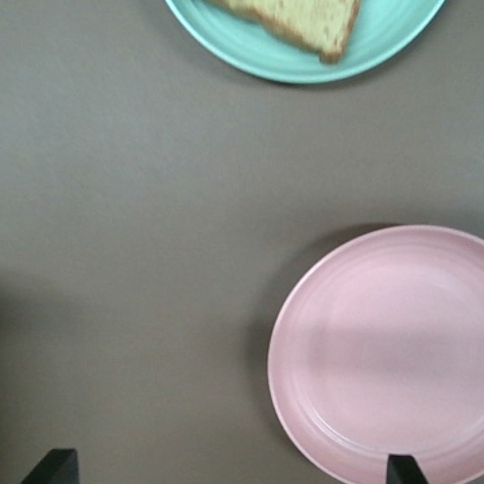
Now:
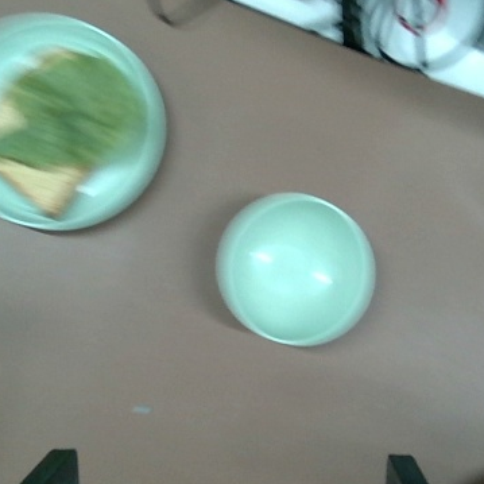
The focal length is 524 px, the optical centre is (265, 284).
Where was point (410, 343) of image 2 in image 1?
out of view
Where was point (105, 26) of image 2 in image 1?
out of view
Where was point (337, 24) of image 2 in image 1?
out of view
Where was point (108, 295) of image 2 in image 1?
[426, 157]
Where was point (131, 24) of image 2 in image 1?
out of view
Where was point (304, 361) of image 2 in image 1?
out of view
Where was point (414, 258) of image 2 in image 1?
out of view
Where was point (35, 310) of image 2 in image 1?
[333, 202]
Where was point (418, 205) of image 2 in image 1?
out of view
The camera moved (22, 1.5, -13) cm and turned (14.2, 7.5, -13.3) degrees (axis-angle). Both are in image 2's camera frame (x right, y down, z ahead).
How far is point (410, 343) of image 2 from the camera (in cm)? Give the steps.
Match in image 1: out of view, so can't triangulate
Estimated depth ≈ 53.1 cm
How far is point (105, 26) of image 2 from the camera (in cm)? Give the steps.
Match in image 1: out of view, so can't triangulate
Estimated depth ≈ 51.2 cm
